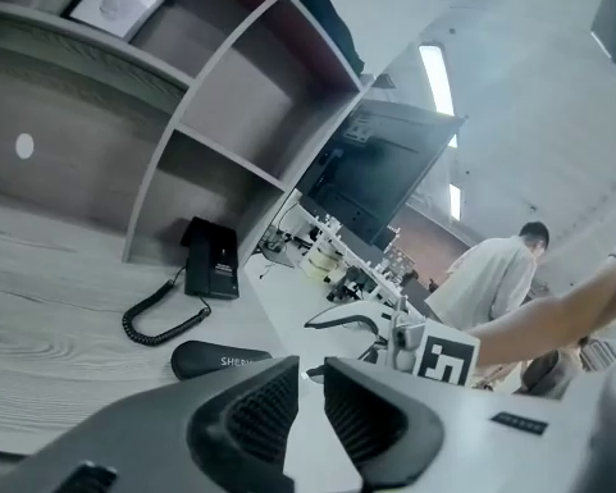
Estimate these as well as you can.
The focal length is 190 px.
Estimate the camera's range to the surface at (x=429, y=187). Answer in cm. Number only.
369.7
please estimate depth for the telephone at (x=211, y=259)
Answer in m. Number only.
0.405
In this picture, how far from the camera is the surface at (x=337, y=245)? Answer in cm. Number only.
272.2
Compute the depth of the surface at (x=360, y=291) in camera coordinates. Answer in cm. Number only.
265.2
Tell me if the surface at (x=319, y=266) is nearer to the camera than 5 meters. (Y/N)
Y.
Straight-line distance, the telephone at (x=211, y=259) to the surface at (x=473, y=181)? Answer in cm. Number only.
373.8
